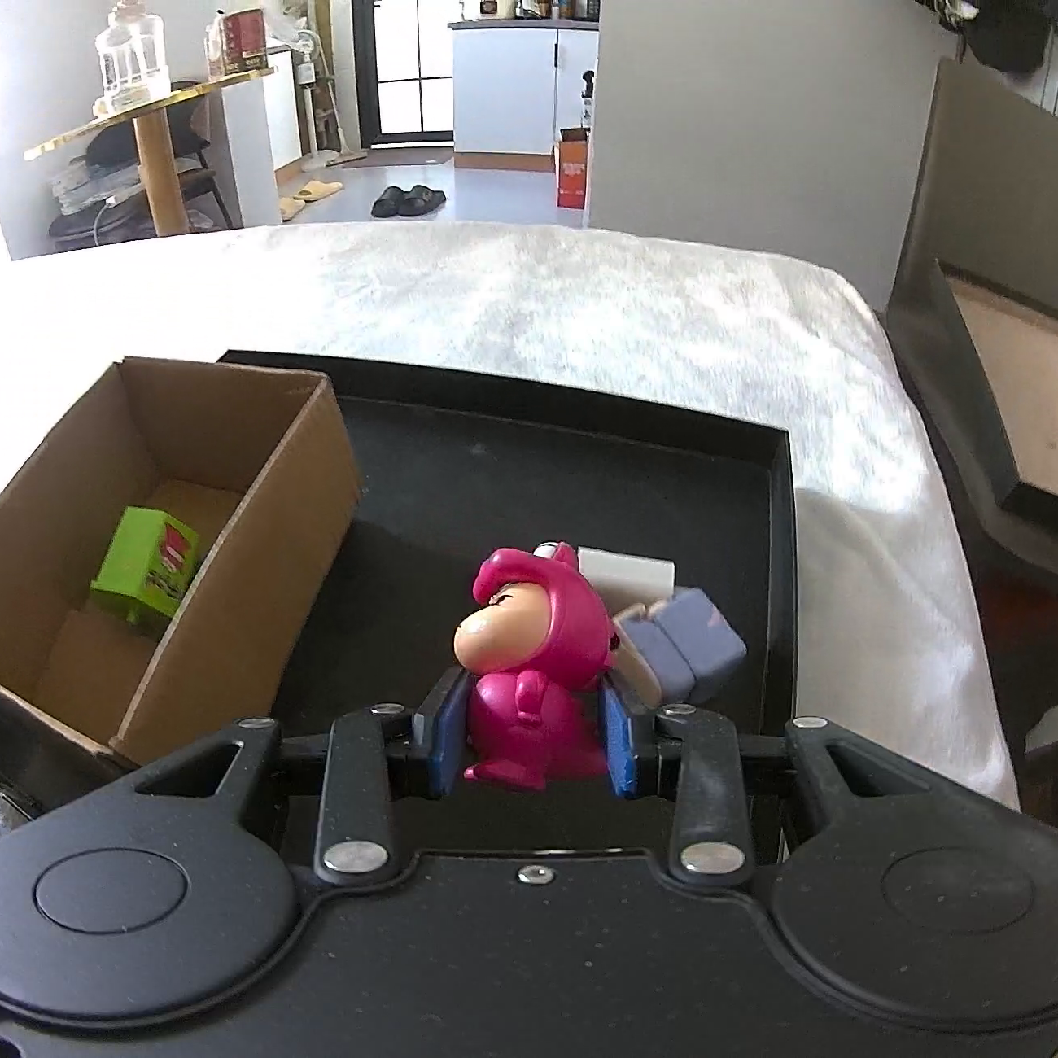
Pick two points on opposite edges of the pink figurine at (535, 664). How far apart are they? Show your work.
Real size ~ 4.8 cm
Endpoints: (526, 553), (545, 782)
Apparent size = sqrt((545 - 526)**2 + (782 - 553)**2) = 230 px
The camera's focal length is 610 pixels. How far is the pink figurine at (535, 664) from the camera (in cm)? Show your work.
Distance = focal length * real size / apparent size = 610 * 4.8 / 230 = 12.7 cm
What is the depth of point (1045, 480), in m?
0.356
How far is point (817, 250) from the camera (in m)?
1.299
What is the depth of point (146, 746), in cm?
15.6
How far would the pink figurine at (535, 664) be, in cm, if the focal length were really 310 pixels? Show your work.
Distance = focal length * real size / apparent size = 310 * 4.8 / 230 = 6.5 cm
